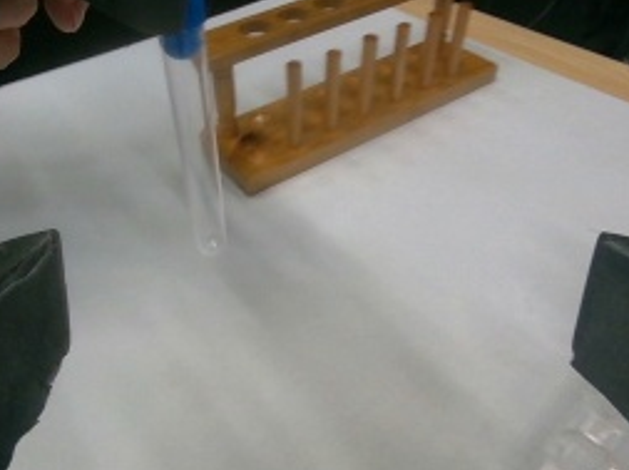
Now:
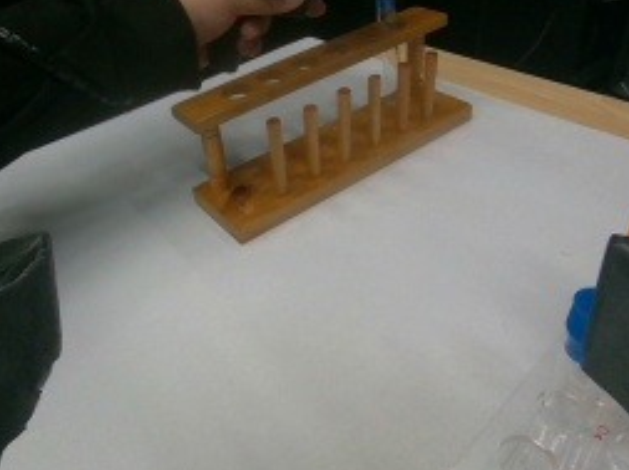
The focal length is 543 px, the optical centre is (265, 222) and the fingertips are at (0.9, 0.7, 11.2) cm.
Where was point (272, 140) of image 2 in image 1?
[290, 85]
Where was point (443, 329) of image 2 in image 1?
[465, 303]
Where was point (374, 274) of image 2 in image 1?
[391, 238]
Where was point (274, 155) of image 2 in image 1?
[291, 102]
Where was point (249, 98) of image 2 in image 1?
[269, 37]
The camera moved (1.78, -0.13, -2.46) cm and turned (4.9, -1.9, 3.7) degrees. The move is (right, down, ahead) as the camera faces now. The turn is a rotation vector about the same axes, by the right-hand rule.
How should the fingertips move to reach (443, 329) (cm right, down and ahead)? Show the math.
In image 1: (465, 303)
Lens distortion: small
Without the rotation = (465, 303) rotated by (-4.9, 1.9, -3.7) degrees = (496, 338)
Disparity in x = 496 - 443 = 53 px
Pixels from centre = 496 - 265 = 231 px
Depth = (focal length * move right - pixels from centre * move ahead) / disparity = (543 * 1.78 - 231 * (-2.46)) / 53 = (966.54 - (-568.26)) / 53 = 1534.8 / 53 = 29.0 cm
Right of the camera = (x - centre x) * depth / focal length = (443 - 265) * 29.0 / 543 = 9.5 cm
Down from the camera = (y - centre y) * depth / focal length = (329 - 222) * 29.0 / 543 = 5.7 cm
Offset = (right, down, depth) - fingertips = (9.5, 5.7, 29.0) - (0.9, 0.7, 11.2) = (8.6, 5.0, 17.8) cm
Between the fingers? no
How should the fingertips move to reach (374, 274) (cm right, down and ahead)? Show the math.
In image 1: (391, 238)
Lens distortion: small
Without the rotation = (391, 238) rotated by (-4.9, 1.9, -3.7) degrees = (413, 276)
Disparity in x = 413 - 374 = 39 px
Pixels from centre = 413 - 265 = 148 px
Depth = (focal length * move right - pixels from centre * move ahead) / disparity = (543 * 1.78 - 148 * (-2.46)) / 39 = (966.54 - (-364.08)) / 39 = 1330.62 / 39 = 34.1 cm
Right of the camera = (x - centre x) * depth / focal length = (374 - 265) * 34.1 / 543 = 6.8 cm
Down from the camera = (y - centre y) * depth / focal length = (274 - 222) * 34.1 / 543 = 3.3 cm
Offset = (right, down, depth) - fingertips = (6.8, 3.3, 34.1) - (0.9, 0.7, 11.2) = (5.9, 2.6, 22.9) cm
Between the fingers? no
